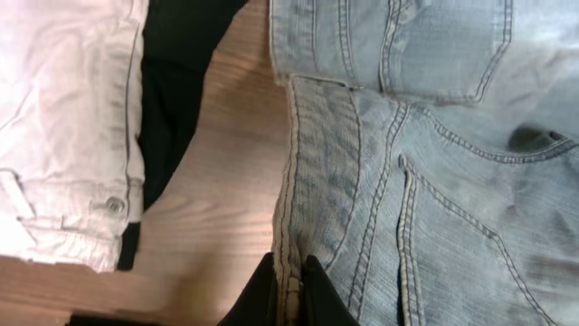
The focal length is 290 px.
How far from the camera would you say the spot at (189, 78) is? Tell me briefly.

Along the camera's viewing axis, the spot at (189, 78) is 26.5 centimeters out.

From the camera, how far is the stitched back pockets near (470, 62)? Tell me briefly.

In camera coordinates, the stitched back pockets near (470, 62) has a depth of 28.0 centimeters.

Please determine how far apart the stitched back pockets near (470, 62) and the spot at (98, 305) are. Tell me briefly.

The stitched back pockets near (470, 62) and the spot at (98, 305) are 51.7 centimeters apart.

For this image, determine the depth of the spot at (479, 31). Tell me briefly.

The spot at (479, 31) lies at roughly 27.0 centimeters from the camera.

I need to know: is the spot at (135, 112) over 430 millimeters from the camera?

No.

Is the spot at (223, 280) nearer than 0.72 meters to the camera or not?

Yes.

